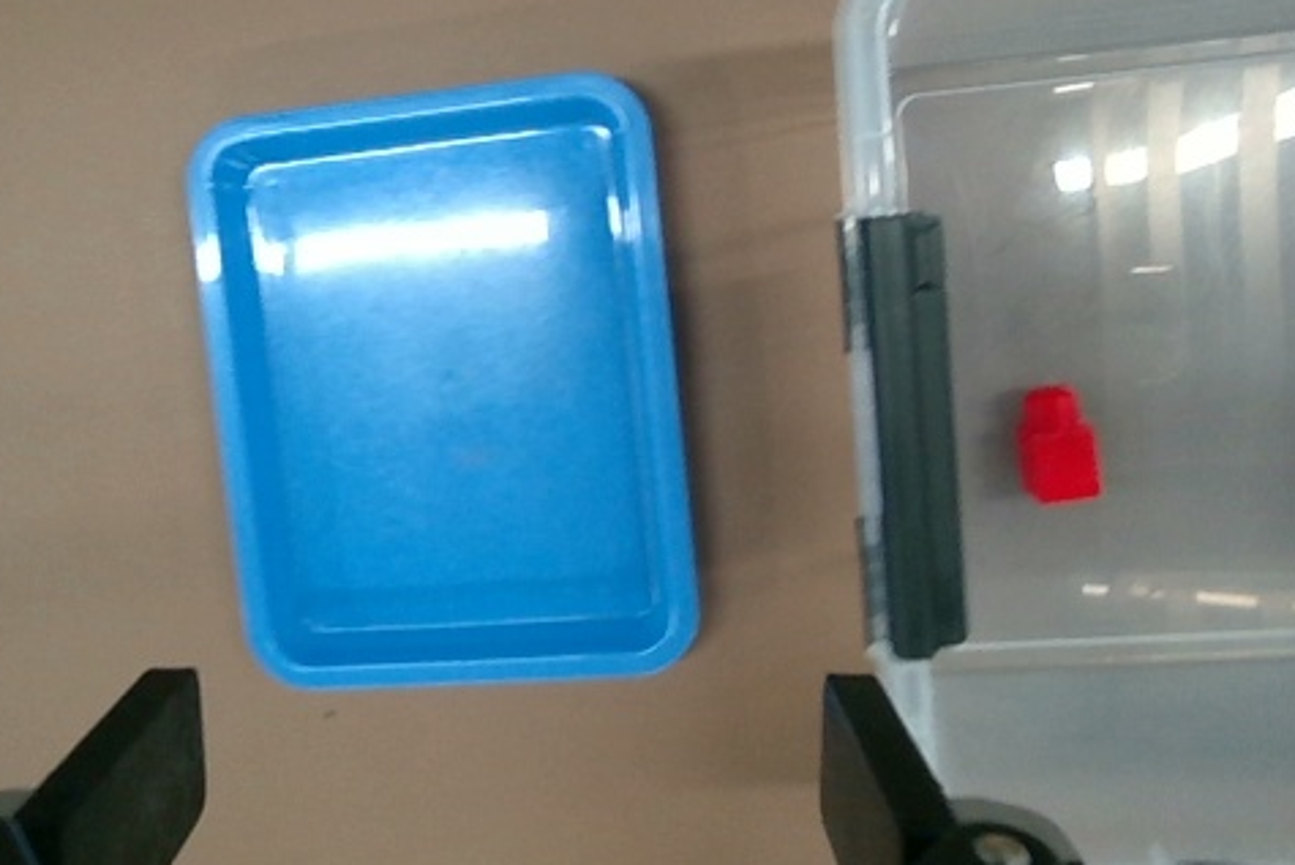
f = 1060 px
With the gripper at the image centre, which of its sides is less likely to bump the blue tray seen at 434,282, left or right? right
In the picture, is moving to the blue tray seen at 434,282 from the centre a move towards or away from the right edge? away from
